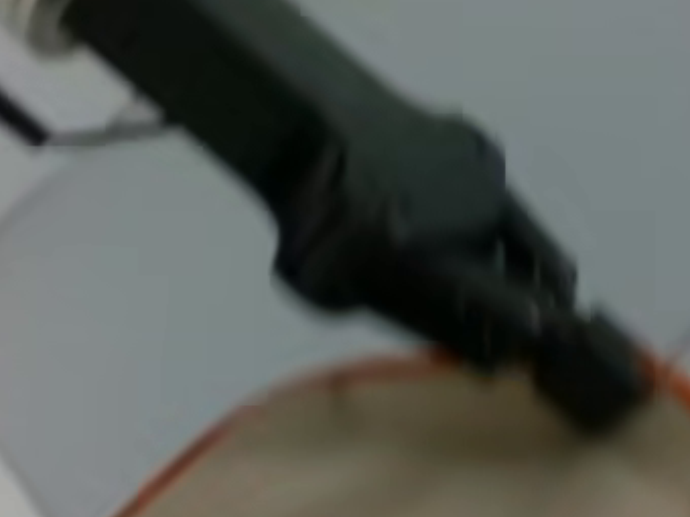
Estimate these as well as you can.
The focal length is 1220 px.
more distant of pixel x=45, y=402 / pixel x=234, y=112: pixel x=45, y=402
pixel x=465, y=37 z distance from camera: 0.732 m
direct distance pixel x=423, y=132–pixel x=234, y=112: 0.034 m
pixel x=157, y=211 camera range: 0.764 m
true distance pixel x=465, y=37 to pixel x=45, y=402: 0.326 m
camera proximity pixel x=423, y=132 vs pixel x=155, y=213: pixel x=423, y=132
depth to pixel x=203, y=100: 0.209 m
